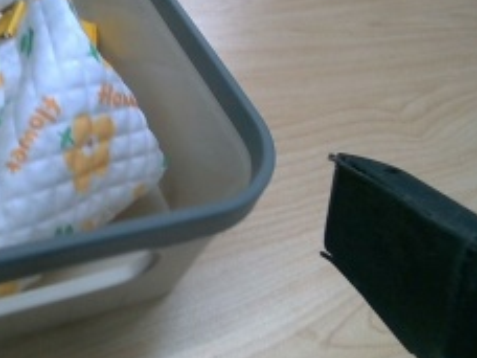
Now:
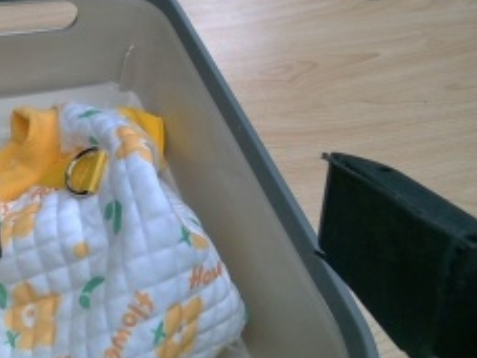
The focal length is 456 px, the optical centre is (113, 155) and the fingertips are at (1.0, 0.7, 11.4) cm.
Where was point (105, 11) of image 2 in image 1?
out of view
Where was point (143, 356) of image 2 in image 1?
[50, 159]
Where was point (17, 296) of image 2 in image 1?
out of view
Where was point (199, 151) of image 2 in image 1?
[133, 51]
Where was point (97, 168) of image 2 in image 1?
[15, 15]
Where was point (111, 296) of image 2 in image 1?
[20, 105]
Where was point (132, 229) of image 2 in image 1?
[42, 46]
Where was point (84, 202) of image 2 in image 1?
[3, 45]
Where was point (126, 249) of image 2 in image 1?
[36, 63]
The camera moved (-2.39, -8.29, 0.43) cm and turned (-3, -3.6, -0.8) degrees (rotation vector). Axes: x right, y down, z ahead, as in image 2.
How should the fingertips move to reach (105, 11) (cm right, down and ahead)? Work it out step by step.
Match in image 1: out of view, so can't triangulate
Depth by eye: about 29.9 cm
Right of the camera = (x - centre x) * depth / focal length = (105 - 113) * 29.9 / 456 = -0.5 cm
Down from the camera = (y - centre y) * depth / focal length = (11 - 155) * 29.9 / 456 = -9.4 cm
From the fingertips = (right, down, depth) - fingertips = (-0.5, -9.4, 29.9) - (1.0, 0.7, 11.4) = (-1.5, -10.1, 18.5) cm
Is that point where the fingertips would close? no
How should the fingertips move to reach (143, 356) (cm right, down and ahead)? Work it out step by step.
Match in image 1: (50, 159)
Lens distortion: small
Corrected for the turn = (50, 159) rotated by (3, 3.6, 0.8) degrees = (79, 134)
Shift in y = 134 - 356 = -222 px
Pixels from centre = 134 - 155 = -21 px
Depth = (focal length * move down - pixels from centre * move ahead) / shift = (456 * (-8.29) - (-21) * 0.43) / (-222) = (-3780.24 - (-9.03)) / (-222) = -3771.21 / (-222) = 17.0 cm
Right of the camera = (x - centre x) * depth / focal length = (143 - 113) * 17.0 / 456 = 1.1 cm
Down from the camera = (y - centre y) * depth / focal length = (356 - 155) * 17.0 / 456 = 7.5 cm
From the fingertips = (right, down, depth) - fingertips = (1.1, 7.5, 17.0) - (1.0, 0.7, 11.4) = (0.1, 6.8, 5.6) cm
Is that point where the fingertips would close? no
